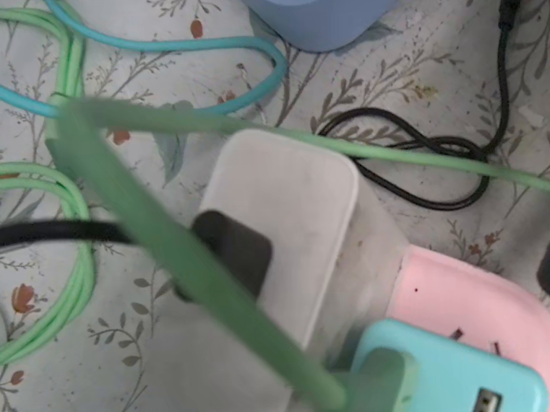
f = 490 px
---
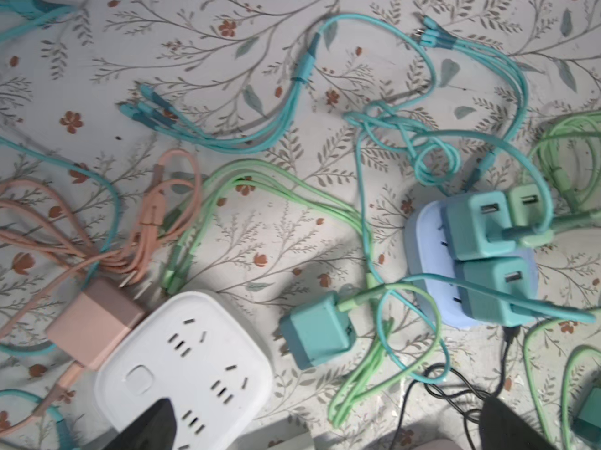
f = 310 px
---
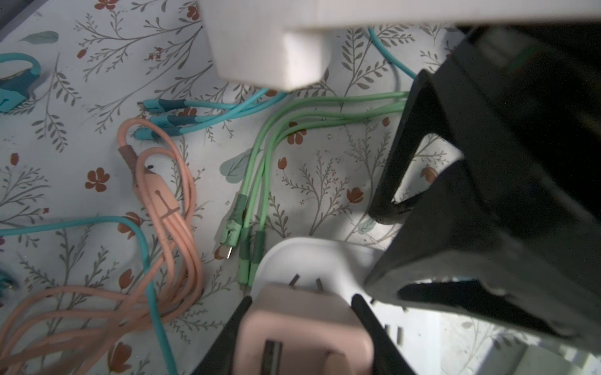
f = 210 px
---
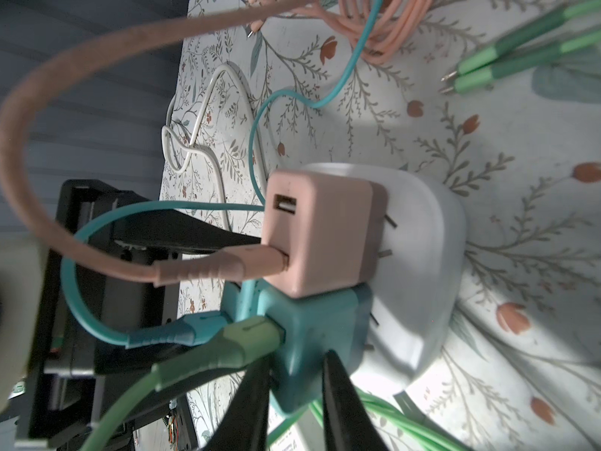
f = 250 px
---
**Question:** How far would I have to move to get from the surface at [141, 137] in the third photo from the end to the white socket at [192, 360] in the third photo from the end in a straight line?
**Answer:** 6.8 inches.

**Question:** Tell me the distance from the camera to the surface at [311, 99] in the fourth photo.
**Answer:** 7.2 inches.

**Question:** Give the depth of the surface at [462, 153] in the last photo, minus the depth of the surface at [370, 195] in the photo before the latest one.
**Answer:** -1.3 inches.

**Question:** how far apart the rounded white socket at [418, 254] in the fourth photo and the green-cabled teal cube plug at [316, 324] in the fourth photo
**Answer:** 1.8 inches.

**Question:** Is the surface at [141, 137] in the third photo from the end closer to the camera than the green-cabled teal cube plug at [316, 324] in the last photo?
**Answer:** No.

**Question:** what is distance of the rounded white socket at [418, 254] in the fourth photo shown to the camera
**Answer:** 3.8 inches.

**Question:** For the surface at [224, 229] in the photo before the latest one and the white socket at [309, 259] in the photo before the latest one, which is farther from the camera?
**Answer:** The surface at [224, 229] in the photo before the latest one.

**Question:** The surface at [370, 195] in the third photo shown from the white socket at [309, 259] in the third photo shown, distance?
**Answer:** 2.6 inches.

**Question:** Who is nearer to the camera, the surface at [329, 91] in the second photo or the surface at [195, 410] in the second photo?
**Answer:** The surface at [195, 410] in the second photo.

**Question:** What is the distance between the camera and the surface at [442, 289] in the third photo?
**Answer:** 3.3 inches.

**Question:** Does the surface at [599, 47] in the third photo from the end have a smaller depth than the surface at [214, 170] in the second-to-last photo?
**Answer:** No.

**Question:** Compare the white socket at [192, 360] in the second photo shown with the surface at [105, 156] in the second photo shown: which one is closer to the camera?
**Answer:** The white socket at [192, 360] in the second photo shown.

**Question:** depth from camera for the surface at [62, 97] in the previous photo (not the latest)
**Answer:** 6.3 inches.

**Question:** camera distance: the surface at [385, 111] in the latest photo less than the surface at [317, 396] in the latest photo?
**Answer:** No.

